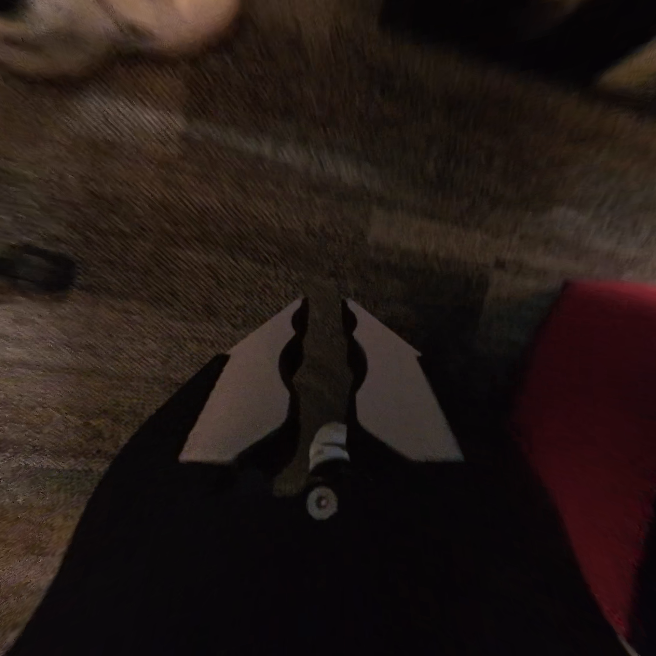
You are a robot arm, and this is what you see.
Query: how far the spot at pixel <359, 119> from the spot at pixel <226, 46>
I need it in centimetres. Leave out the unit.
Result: 19
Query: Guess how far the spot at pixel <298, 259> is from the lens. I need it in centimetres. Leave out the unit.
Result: 40
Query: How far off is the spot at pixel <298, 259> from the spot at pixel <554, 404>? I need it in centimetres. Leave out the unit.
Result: 46
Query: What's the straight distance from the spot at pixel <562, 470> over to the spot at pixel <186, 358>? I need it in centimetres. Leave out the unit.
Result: 57
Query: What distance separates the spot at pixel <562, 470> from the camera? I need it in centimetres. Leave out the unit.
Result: 40
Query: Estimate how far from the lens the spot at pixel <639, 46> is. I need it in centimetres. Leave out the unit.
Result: 37
